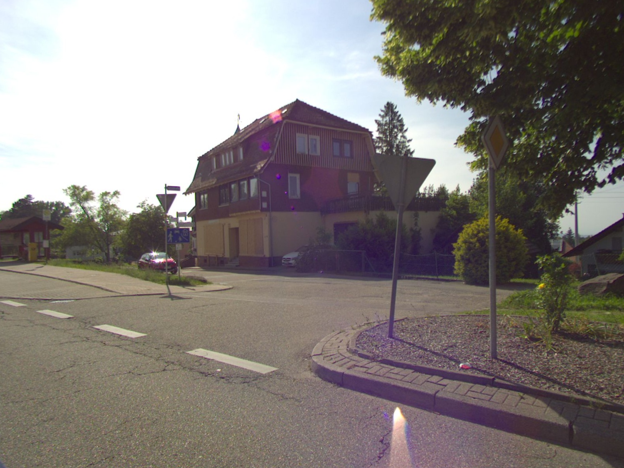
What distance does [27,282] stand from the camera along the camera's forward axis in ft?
57.7

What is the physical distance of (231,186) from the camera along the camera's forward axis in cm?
3284

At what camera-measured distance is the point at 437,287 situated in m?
14.9

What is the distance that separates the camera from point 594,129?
4698mm

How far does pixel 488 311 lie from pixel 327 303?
4.11 m

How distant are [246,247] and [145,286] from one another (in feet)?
55.0

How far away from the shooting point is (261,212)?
29.4m

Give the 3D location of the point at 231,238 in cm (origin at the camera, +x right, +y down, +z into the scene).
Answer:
(-679, 39, 3512)

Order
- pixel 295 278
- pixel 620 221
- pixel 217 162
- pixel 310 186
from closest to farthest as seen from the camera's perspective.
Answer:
pixel 295 278, pixel 310 186, pixel 217 162, pixel 620 221

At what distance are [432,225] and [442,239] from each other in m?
1.60

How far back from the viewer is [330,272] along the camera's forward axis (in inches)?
966

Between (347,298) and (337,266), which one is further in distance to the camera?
(337,266)

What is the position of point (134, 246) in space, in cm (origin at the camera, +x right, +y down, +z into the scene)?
(-2126, 150, 4927)

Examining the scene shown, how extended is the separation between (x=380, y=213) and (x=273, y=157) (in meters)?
8.49

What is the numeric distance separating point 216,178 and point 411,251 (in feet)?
57.1

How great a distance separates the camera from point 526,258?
1406cm

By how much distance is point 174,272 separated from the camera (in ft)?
94.0

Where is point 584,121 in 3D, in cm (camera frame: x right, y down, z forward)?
(305, -122, 472)

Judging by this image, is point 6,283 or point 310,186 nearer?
point 6,283

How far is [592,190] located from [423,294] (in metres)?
8.54

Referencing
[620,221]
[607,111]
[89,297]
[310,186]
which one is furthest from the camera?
[620,221]

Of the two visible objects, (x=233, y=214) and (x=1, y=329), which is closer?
(x=1, y=329)

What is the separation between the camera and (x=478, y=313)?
30.0 feet
